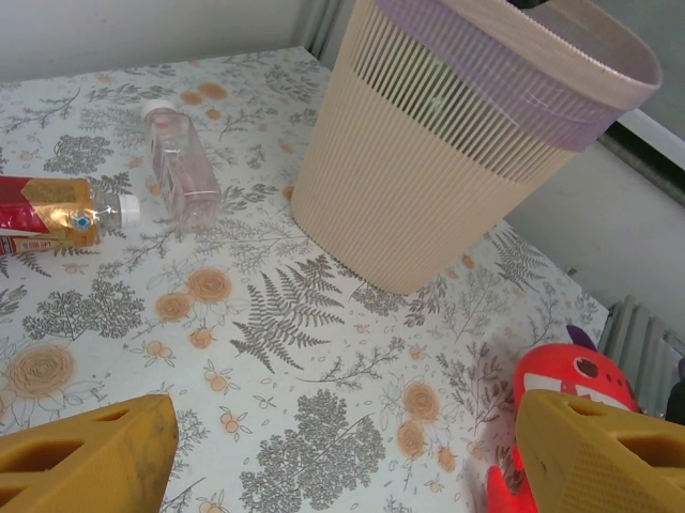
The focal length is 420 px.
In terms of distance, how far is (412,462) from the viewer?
376 millimetres

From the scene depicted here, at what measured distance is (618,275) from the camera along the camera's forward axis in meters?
0.743

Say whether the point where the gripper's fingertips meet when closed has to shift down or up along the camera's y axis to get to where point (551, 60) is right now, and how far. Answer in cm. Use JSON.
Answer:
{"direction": "up", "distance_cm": 16.0}

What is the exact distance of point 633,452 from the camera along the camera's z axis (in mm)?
67

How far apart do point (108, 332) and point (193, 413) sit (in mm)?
96

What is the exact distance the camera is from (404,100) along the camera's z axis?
1.083ft

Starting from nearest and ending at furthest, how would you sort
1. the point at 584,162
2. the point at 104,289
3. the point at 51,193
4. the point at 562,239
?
the point at 51,193
the point at 104,289
the point at 584,162
the point at 562,239

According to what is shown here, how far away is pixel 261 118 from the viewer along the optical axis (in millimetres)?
605

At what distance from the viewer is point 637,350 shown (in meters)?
0.616

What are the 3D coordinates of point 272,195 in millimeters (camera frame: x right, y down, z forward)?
(-80, -75, 515)

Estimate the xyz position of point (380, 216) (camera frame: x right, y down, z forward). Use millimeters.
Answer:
(42, -40, 416)

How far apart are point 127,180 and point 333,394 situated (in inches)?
12.11

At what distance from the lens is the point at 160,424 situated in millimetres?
87

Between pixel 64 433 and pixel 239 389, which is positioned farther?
pixel 239 389

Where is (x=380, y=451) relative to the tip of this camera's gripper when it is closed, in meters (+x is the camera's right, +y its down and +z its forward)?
(0.036, 0.138, 0.277)

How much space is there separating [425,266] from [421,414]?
149mm

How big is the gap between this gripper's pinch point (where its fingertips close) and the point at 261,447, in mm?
276

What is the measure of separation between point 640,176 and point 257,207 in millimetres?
602

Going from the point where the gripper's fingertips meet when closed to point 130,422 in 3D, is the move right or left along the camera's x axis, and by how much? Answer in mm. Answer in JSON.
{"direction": "left", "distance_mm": 40}

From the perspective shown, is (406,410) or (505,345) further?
(505,345)

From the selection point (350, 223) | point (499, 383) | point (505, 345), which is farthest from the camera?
point (505, 345)

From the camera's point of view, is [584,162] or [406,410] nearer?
[406,410]

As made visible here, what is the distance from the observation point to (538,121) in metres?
0.301

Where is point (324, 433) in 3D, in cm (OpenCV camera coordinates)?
(-1.1, 15.2, 36.2)

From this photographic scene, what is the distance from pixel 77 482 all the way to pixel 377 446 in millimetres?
347

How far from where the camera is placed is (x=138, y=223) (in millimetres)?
385

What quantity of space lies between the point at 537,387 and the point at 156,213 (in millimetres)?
418
